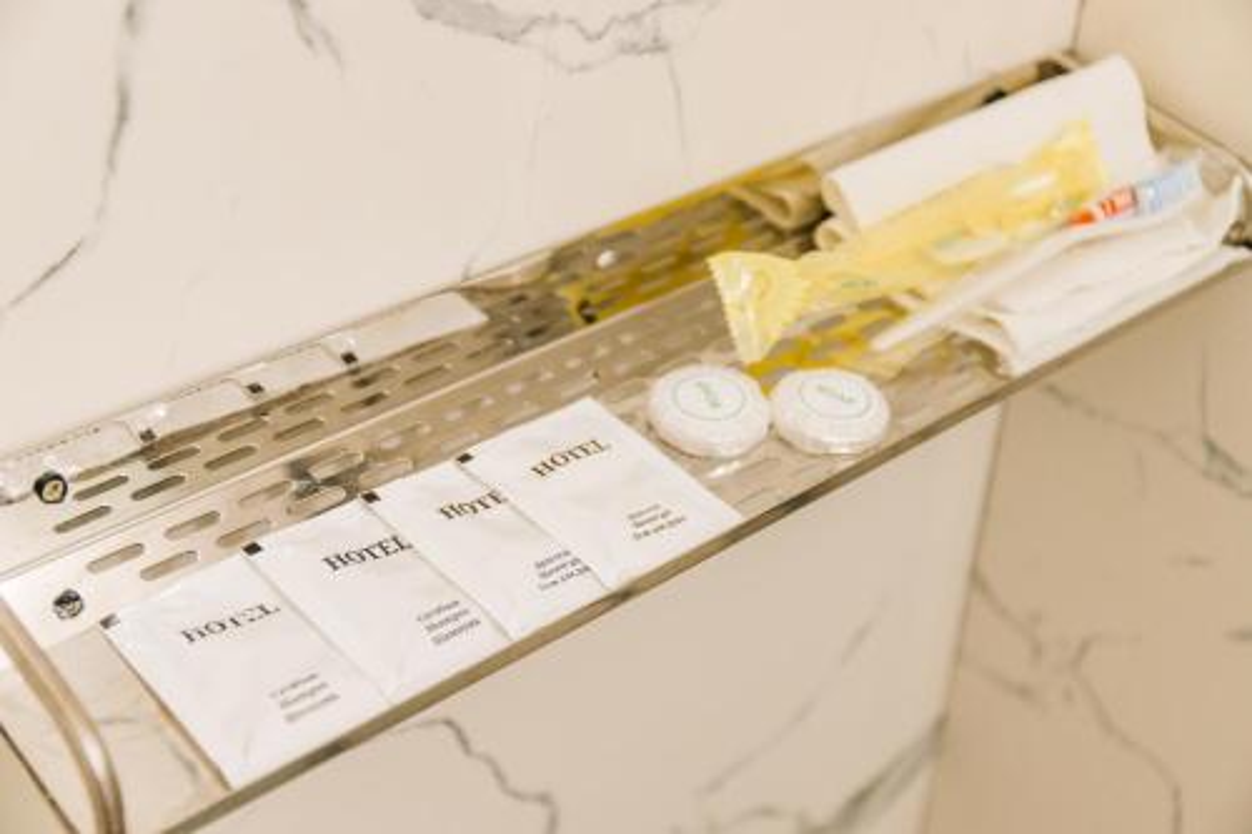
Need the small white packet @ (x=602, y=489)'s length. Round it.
0.09 metres
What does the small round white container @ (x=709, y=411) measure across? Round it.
0.04 metres
